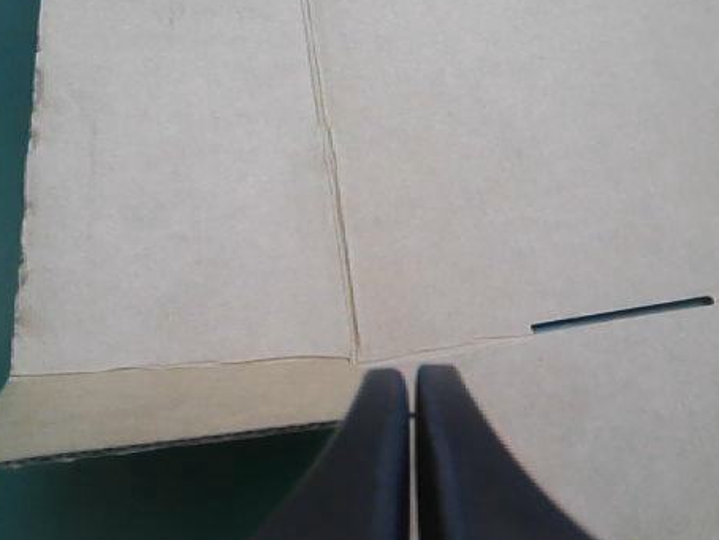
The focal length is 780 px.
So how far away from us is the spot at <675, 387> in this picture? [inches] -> About 9.6 in.
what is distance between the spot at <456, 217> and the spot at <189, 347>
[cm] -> About 9.8 cm.
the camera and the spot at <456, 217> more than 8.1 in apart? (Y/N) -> Y.
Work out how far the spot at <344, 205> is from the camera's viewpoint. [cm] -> About 27.1 cm.
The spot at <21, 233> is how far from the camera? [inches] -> About 10.5 in.
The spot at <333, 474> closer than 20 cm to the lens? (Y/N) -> Y.
